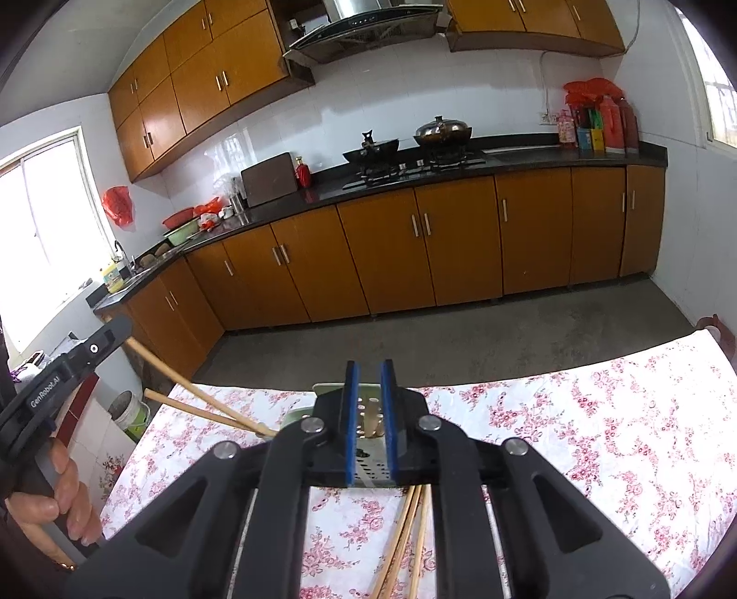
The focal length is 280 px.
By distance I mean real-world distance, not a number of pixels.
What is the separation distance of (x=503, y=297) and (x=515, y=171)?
2.347 feet

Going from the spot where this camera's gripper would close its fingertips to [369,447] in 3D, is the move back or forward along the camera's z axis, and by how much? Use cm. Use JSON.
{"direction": "forward", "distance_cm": 9.1}

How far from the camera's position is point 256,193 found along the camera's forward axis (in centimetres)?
176.5

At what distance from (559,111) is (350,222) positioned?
1530 mm

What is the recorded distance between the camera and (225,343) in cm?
187.6

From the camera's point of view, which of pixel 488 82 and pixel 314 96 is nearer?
pixel 488 82

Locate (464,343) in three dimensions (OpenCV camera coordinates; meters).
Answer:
(0.465, 0.203, 1.292)

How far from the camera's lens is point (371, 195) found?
1.210 meters

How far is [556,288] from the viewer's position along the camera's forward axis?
136.7 cm

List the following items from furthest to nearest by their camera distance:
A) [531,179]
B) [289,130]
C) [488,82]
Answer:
[289,130]
[488,82]
[531,179]

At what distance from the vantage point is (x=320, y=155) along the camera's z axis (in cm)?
164.3

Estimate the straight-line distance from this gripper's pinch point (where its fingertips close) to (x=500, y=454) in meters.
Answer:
0.078

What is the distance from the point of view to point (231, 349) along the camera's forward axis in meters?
1.794

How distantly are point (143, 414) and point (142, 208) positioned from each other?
5.211 ft

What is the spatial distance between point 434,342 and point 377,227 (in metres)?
0.615

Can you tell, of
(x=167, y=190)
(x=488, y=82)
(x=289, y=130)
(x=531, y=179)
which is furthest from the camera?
(x=167, y=190)

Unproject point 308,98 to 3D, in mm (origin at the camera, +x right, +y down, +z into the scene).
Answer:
(-371, -1277, 1433)

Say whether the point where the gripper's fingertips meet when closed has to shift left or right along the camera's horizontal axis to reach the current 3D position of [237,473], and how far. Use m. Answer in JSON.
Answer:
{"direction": "left", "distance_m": 0.033}

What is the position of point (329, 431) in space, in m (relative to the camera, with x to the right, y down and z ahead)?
(-0.011, 0.036, 0.072)

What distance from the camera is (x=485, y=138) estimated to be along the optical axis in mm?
1398

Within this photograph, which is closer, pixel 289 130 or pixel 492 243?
pixel 492 243

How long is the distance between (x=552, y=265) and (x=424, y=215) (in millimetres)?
730

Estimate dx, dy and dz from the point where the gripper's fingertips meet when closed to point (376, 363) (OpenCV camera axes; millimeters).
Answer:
(43, 268, 1218)

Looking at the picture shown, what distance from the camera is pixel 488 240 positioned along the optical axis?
1.233 metres

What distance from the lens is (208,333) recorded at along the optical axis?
1729 mm

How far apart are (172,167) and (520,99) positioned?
105.26 inches

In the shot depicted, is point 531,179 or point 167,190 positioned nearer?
point 531,179
